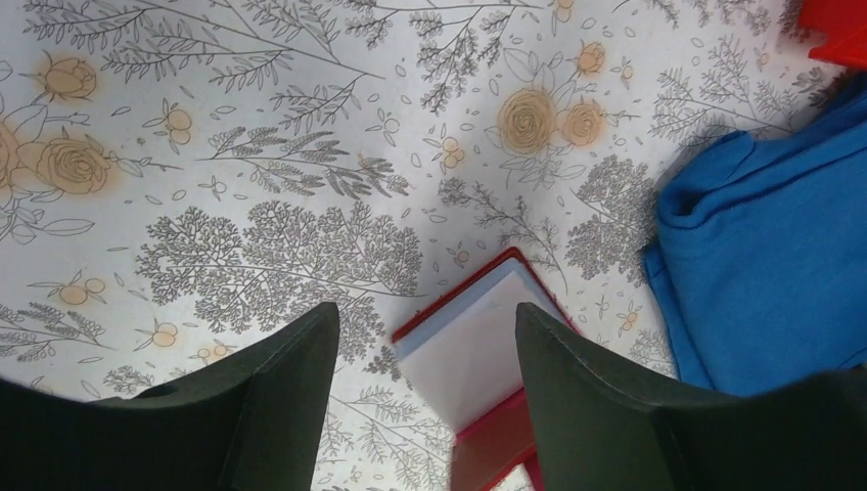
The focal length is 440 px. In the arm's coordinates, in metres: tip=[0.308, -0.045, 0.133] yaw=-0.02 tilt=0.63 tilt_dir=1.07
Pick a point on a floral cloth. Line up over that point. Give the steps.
Floral cloth: pixel (275, 155)
Going straight down, the gripper lands at: (364, 219)
Gap right in the picture ≈ -0.046 m
Gap up in the picture ≈ 0.038 m
Picture right, in the arm's axes = (cos(yaw), sin(yaw)) = (cos(-0.02), sin(-0.02)) = (1.000, -0.020)
Picture up, in the arm's axes = (-sin(yaw), cos(yaw)) = (0.020, 1.000)
Move = gap right × picture right + gap up × picture up = -0.046 × (1.000, -0.020) + 0.038 × (0.020, 1.000) = (-0.045, 0.039) m
Target = tip + move = (0.308, -0.045) + (-0.045, 0.039) = (0.263, -0.006) m
Length of the move = √((-0.045)² + 0.039²) = 0.060 m
Lined up before the move (within 0.02 m)? 0.060 ≥ 0.02, so no
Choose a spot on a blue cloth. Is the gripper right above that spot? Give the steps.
Blue cloth: pixel (757, 258)
Going straight down, the gripper lands at: (364, 219)
Gap right in the picture ≈ 0.289 m
Gap up in the picture ≈ -0.043 m
Picture right, in the arm's axes = (cos(yaw), sin(yaw)) = (cos(-0.02), sin(-0.02)) = (1.000, -0.020)
Picture up, in the arm's axes = (-sin(yaw), cos(yaw)) = (0.020, 1.000)
Move = gap right × picture right + gap up × picture up = 0.289 × (1.000, -0.020) + (-0.043) × (0.020, 1.000) = (0.288, -0.049) m
Target = tip + move = (0.308, -0.045) + (0.288, -0.049) = (0.596, -0.094) m
Length of the move = √(0.288² + (-0.049)²) = 0.292 m
Lined up (within 0.02 m)? 0.292 ≥ 0.02, so no
